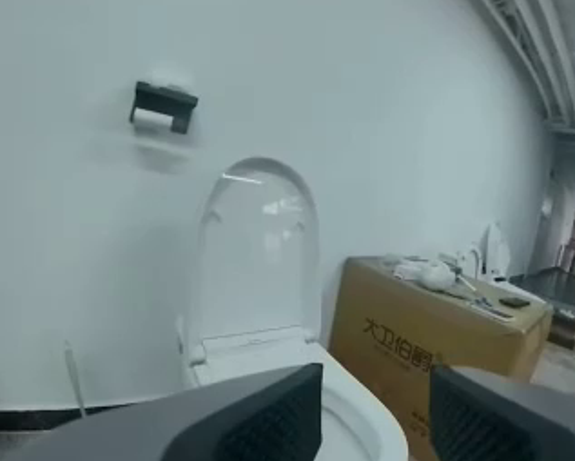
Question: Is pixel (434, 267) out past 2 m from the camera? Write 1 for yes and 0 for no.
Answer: 0

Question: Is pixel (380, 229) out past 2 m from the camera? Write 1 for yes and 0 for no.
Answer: 0

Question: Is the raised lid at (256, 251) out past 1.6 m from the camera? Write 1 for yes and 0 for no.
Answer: 0

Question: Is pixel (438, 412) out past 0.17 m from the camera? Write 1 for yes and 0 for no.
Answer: 0

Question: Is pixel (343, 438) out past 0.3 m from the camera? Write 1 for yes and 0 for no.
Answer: 1

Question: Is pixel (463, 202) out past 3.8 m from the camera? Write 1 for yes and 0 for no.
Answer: 0

